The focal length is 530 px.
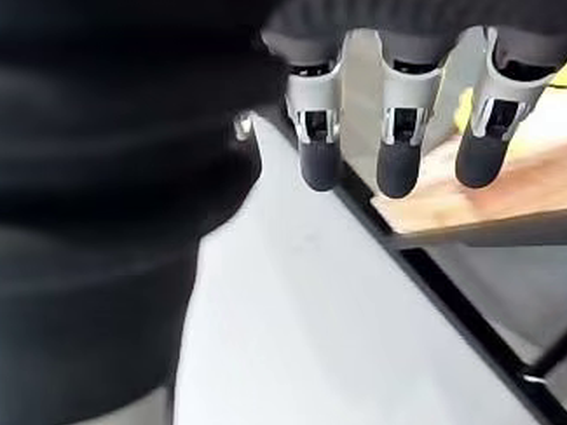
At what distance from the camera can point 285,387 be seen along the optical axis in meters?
0.675

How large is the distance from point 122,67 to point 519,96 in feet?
0.370

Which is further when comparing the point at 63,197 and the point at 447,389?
the point at 447,389

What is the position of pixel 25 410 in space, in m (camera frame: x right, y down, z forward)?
(-0.030, 0.023, 0.061)

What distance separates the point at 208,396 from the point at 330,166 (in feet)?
1.782

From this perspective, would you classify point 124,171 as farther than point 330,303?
No

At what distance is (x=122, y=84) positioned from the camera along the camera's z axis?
0.171 ft

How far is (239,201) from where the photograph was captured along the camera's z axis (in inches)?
2.85

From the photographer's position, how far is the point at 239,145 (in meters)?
0.071

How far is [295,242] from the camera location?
726mm

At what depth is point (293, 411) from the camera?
66.9 centimetres

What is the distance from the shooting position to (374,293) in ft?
2.396

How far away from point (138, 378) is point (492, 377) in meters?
0.772

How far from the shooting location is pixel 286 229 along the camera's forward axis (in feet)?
2.392

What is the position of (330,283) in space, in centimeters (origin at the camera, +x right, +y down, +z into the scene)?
(6.8, 9.9, 72.2)

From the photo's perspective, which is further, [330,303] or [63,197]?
[330,303]

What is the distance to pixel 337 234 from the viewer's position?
0.741 m

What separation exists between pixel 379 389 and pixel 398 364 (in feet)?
0.145

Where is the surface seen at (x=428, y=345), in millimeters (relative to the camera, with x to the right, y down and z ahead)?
(209, 191, 727)

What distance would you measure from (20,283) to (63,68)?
0.073 feet
